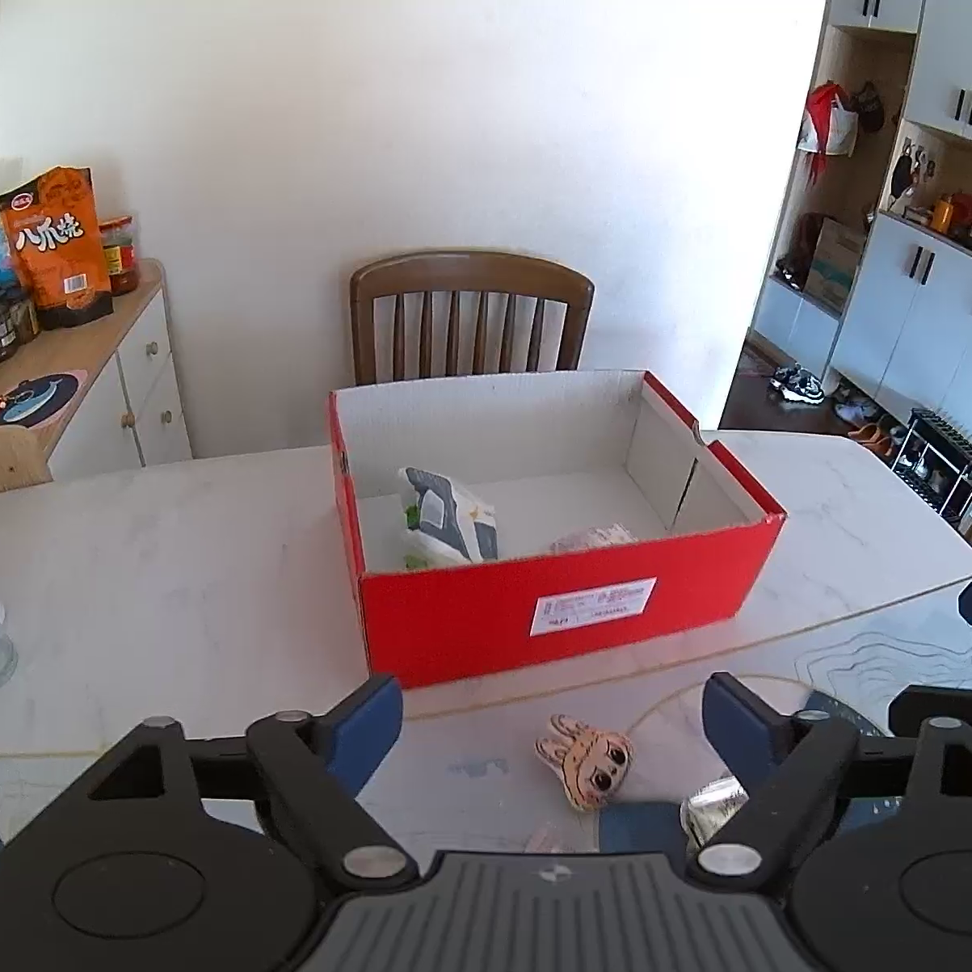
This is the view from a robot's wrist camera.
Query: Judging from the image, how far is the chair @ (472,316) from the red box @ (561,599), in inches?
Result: 35.5 in
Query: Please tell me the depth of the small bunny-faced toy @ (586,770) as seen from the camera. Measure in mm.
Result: 317 mm
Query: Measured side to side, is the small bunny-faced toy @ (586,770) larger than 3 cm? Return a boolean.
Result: True
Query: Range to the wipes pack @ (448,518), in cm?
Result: 40.3 cm
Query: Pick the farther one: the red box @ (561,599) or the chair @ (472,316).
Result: The chair
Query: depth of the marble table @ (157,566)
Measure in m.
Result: 0.408 m
